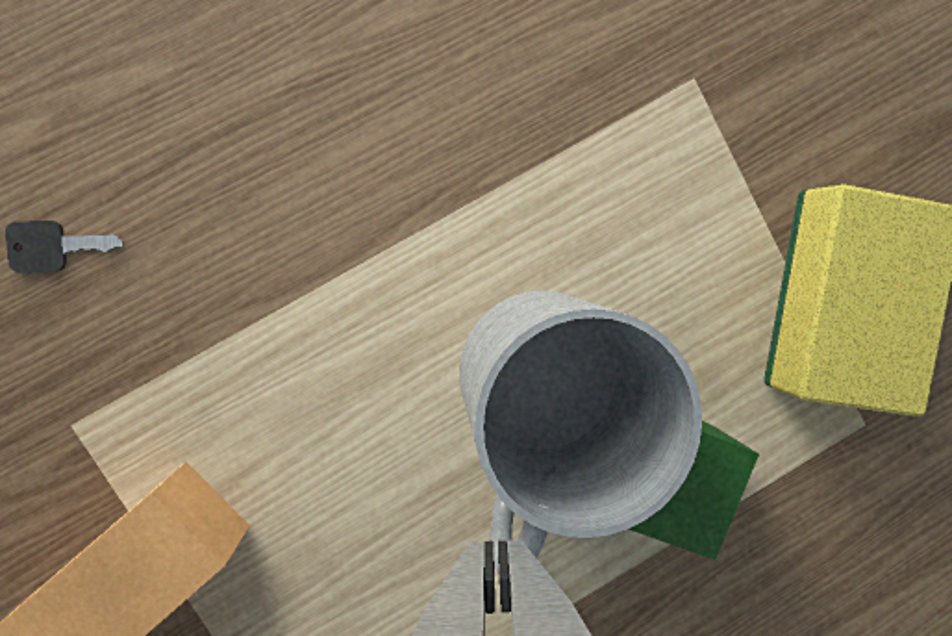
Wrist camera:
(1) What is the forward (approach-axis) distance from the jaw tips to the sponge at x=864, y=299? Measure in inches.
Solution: approx. 6.1 inches
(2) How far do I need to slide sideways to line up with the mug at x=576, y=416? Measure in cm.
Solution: right 4.3 centimetres
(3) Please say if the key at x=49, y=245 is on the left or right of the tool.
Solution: left
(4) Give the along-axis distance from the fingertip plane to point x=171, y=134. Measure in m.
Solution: approx. 0.158 metres
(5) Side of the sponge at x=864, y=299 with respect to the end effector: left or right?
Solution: right
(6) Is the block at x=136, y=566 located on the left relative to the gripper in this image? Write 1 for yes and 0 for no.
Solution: 1
